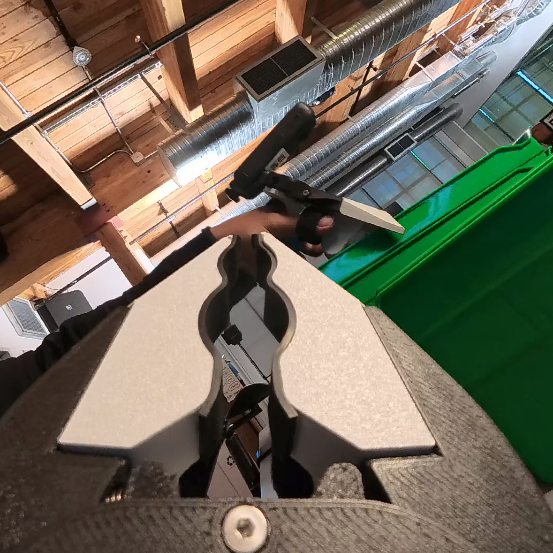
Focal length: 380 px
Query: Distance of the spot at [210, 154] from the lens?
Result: around 3.1 m
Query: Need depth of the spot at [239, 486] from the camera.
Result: around 3.2 m
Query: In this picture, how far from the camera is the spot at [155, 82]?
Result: around 3.2 m
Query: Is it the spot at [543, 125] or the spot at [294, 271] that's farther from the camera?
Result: the spot at [543, 125]
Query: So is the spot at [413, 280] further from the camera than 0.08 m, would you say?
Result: yep
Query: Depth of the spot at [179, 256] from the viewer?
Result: around 0.4 m
